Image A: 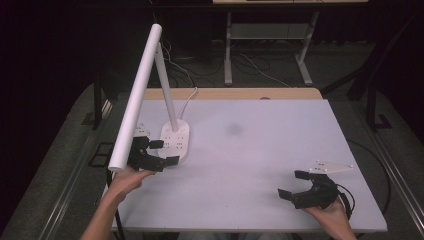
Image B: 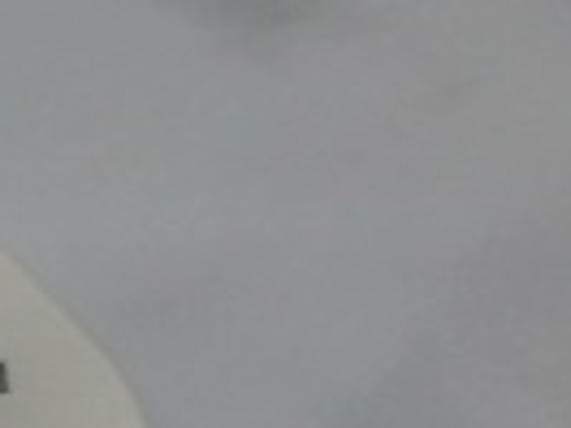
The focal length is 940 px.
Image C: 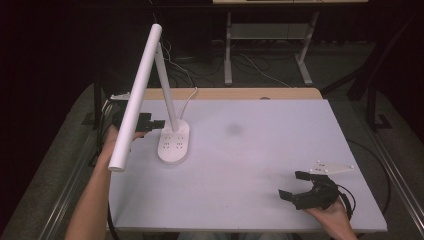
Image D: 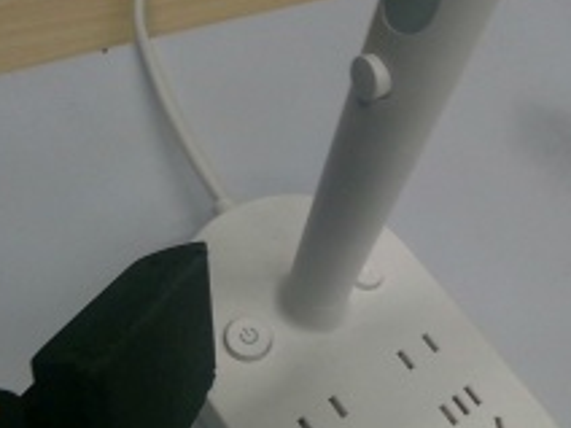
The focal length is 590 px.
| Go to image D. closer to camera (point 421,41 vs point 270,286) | point 421,41 |
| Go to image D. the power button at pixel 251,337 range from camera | 0.200 m |
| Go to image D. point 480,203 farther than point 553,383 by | 0.054 m |
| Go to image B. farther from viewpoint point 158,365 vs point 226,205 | point 226,205 |
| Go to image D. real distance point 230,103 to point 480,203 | 0.140 m |
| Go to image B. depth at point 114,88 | 0.300 m |
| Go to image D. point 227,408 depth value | 0.187 m |
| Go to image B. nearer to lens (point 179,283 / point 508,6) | point 179,283 |
